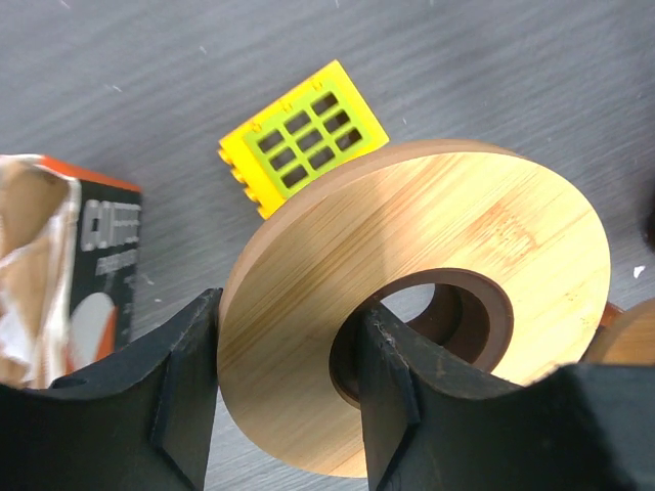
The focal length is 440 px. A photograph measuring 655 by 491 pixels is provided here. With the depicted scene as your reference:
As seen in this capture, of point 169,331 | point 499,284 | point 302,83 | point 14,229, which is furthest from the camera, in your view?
point 302,83

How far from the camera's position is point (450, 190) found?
0.109 metres

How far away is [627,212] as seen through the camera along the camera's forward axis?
13.64 inches

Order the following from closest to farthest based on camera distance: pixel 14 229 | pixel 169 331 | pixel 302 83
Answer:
pixel 169 331 → pixel 14 229 → pixel 302 83

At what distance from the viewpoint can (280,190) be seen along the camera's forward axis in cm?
29.7

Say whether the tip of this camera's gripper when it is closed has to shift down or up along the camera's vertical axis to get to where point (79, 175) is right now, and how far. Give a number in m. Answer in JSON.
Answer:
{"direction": "up", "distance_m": 0.053}

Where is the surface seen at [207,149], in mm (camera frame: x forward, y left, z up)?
(325, 90, 72)

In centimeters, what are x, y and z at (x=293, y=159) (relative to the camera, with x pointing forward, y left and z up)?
(30.0, 2.4, 5.9)

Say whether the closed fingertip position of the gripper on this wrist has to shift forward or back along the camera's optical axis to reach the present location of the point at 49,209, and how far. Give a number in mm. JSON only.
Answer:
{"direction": "forward", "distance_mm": 59}

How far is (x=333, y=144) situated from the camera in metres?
0.296

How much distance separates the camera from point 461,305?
149 millimetres

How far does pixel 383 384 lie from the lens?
0.319 feet

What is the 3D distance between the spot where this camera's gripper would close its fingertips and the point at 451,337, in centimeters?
5.8

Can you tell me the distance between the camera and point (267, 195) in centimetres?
29.7

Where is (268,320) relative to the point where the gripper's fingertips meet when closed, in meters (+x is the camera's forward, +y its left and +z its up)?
(-0.034, 0.002, -0.001)

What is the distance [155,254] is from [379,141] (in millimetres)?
183

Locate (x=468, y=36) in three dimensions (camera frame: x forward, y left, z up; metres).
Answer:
(0.333, -0.103, 0.154)

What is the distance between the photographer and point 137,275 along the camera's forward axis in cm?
32.6

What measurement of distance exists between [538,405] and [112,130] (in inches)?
13.65

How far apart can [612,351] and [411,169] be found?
0.158 meters

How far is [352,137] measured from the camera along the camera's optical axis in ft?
0.990

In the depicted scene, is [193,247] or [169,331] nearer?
[169,331]

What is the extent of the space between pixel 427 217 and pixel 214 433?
0.293 metres

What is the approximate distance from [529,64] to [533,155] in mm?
67

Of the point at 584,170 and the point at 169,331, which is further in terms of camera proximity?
the point at 584,170

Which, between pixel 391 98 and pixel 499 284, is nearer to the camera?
pixel 499 284
